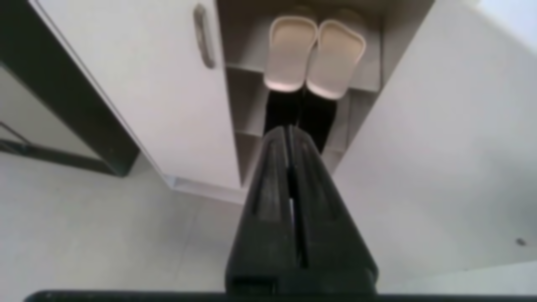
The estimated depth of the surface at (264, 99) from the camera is 782 millimeters.
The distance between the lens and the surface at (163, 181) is 1066 millimeters.
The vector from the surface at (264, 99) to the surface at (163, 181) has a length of 555 millimeters.
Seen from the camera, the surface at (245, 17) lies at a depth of 594 millimeters.
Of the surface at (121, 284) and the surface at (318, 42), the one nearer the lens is the surface at (318, 42).
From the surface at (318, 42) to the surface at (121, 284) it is 960 millimeters.
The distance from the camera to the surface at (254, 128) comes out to 750 millimeters.
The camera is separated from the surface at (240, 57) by 547 millimeters.
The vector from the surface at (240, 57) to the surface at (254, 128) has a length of 241 millimeters.
